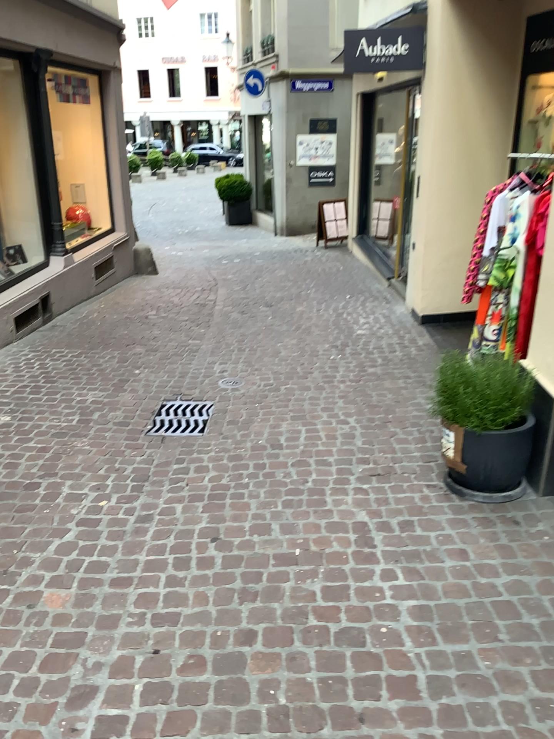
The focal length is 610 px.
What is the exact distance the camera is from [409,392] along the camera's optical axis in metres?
4.40

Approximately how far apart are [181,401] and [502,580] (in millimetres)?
2614

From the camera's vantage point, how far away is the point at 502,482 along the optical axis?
290 centimetres

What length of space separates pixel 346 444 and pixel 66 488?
1.59 meters

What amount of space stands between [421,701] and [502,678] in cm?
29

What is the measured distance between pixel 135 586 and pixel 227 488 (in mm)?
866

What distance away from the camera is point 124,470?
11.1 ft

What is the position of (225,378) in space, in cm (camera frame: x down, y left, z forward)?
(13, 40, 486)

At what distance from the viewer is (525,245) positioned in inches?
129

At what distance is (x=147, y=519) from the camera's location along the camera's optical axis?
289 centimetres

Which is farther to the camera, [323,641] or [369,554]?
[369,554]

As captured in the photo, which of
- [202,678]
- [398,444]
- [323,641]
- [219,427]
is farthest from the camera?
[219,427]

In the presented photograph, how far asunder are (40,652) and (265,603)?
2.61 ft

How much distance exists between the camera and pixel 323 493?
10.2 ft

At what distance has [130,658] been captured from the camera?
6.72 feet

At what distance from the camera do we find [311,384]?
15.4 ft

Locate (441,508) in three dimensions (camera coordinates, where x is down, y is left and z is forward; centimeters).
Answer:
(69, -78, 289)

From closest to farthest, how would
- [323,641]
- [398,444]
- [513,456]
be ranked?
[323,641], [513,456], [398,444]

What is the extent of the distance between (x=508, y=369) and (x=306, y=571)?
4.61 ft

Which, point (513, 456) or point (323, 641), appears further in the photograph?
point (513, 456)

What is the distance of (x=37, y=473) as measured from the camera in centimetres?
330

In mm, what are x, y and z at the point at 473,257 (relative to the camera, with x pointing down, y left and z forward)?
(-592, -1119, 3477)
